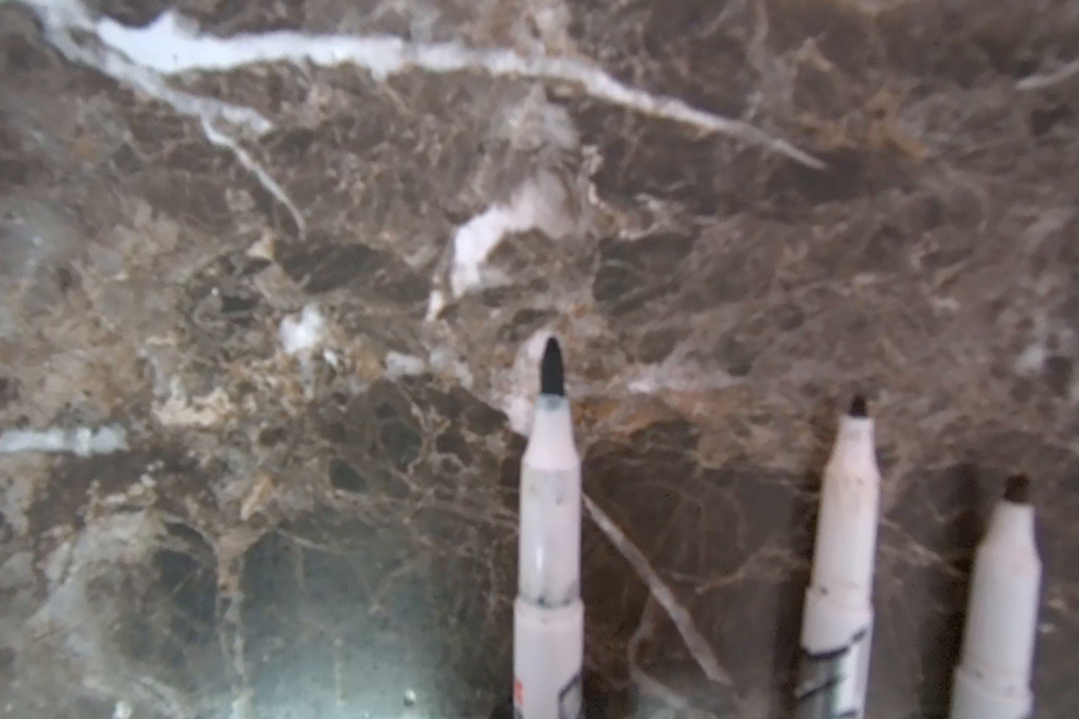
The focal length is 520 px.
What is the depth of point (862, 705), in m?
0.096
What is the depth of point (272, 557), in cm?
10.0
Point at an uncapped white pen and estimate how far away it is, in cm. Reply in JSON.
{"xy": [551, 570], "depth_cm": 8.1}
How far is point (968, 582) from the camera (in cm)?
9.4
